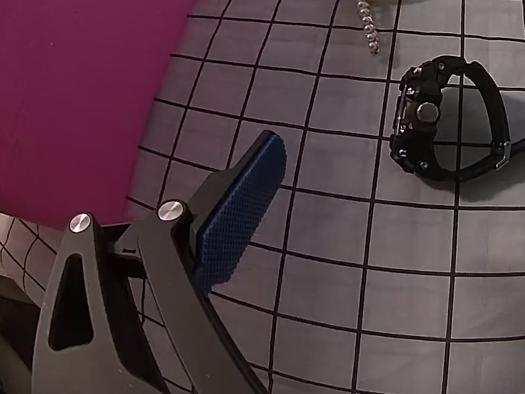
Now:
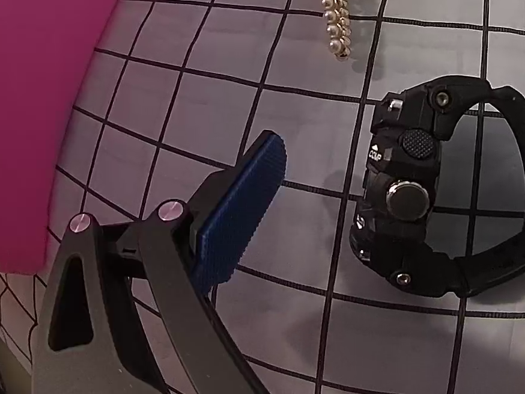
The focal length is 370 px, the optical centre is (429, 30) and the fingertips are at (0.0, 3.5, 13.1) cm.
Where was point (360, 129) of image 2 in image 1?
[387, 99]
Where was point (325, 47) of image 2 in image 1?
[362, 48]
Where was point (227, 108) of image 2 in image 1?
[295, 90]
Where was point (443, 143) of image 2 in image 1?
[439, 105]
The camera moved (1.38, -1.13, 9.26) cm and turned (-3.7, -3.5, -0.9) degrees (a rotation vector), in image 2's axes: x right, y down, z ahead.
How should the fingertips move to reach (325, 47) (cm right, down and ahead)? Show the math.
Same point in image 1: (362, 48)
Lens distortion: small
Without the rotation = (362, 48) rotated by (3.7, 3.5, 0.9) degrees = (385, 23)
Parallax in x = 385 - 325 = 60 px
Pixels from centre = 385 - 429 = -44 px
Depth = (focal length * move right - pixels from centre * move ahead) / parallax = (370 * 1.38 - (-44) * 9.26) / 60 = (510.6 - (-407.44)) / 60 = 918.04 / 60 = 15.3 cm
Right of the camera ≈ -4.5 cm
Down from the camera ≈ 0.7 cm
From the fingertips = (right, down, depth) - fingertips = (-4.5, 0.7, 15.3) - (0.0, 3.5, 13.1) = (-4.5, -2.8, 2.2) cm
If I closed now, would that point be between the fingertips? no
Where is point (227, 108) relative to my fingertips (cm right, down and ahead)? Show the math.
Same point in image 1: (295, 90)
Lens distortion: too large to triangulate
Depth ≈ 14.0 cm
Right of the camera ≈ -8.7 cm
Down from the camera ≈ 3.3 cm
From the fingertips = (right, down, depth) - fingertips = (-8.7, 3.3, 14.0) - (0.0, 3.5, 13.1) = (-8.7, -0.2, 0.9) cm
If I closed now, would that point be between the fingertips? no
